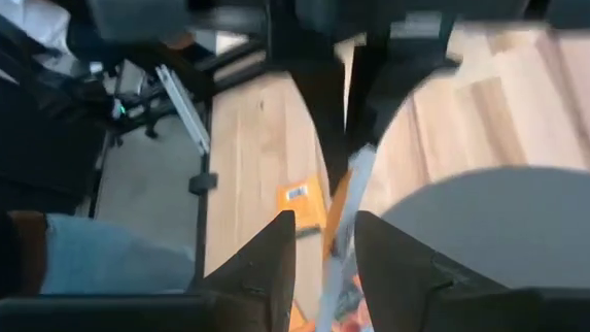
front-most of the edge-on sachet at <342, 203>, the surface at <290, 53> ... The surface at <290, 53>.
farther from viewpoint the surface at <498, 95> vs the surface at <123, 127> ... The surface at <123, 127>.
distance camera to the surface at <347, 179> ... 0.150 m.
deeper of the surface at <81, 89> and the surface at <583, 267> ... The surface at <81, 89>.
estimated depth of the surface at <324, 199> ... 0.429 m.
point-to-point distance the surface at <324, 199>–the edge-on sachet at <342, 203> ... 0.282 m.
